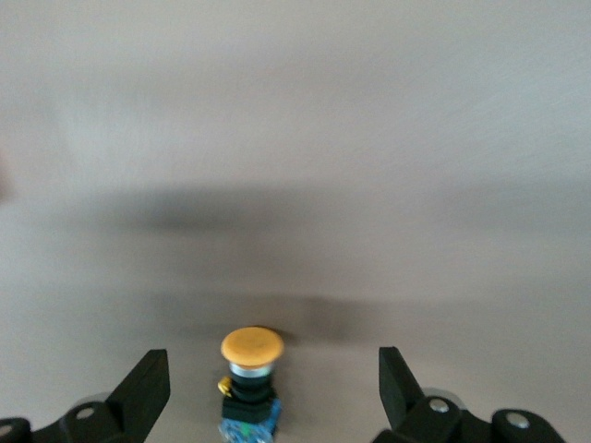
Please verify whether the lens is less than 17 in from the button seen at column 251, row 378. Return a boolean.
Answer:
true
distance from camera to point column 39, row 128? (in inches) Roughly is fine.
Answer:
10 in
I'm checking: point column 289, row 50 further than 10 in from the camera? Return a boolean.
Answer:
false
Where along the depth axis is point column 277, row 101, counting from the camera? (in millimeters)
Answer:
222 mm
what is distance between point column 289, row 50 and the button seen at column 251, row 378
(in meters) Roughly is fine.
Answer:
0.21 m
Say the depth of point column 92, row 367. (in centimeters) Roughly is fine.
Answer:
29 cm
